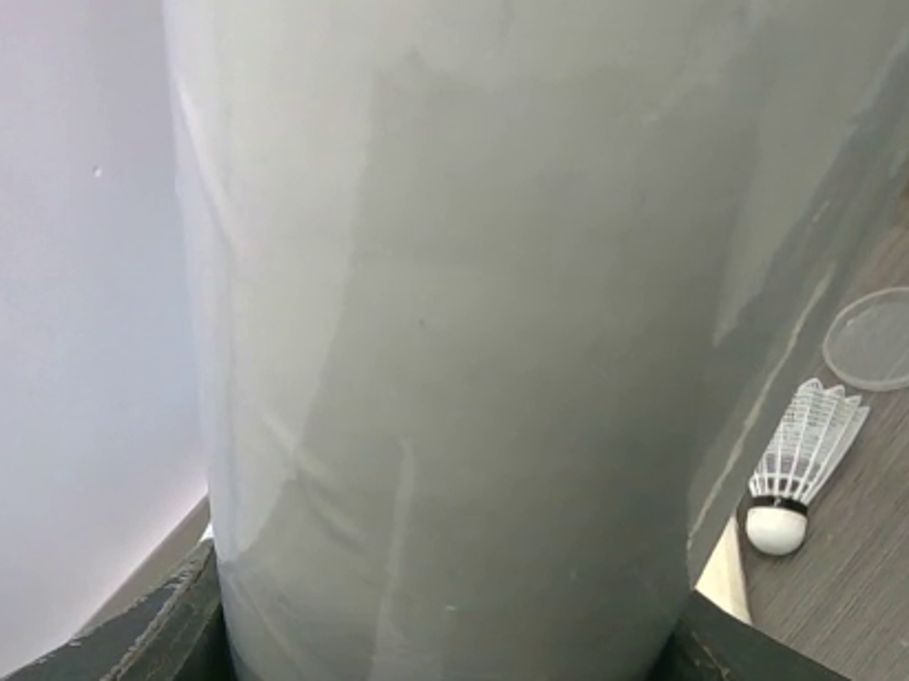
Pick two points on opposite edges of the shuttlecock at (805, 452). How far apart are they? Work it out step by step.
Actual span: about 8.5 cm
Endpoints: (757, 549), (839, 385)
Span in the image = sqrt((839 - 757)^2 + (549 - 385)^2) = 183 px
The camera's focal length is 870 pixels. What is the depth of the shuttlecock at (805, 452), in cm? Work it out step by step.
Distance = focal length * actual span / span in the image = 870 * 8.5 / 183 = 40.4 cm
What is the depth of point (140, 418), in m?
0.711
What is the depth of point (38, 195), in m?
0.613
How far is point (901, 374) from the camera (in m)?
0.433
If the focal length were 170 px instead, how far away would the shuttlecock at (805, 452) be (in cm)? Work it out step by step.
Distance = focal length * actual span / span in the image = 170 * 8.5 / 183 = 7.9 cm
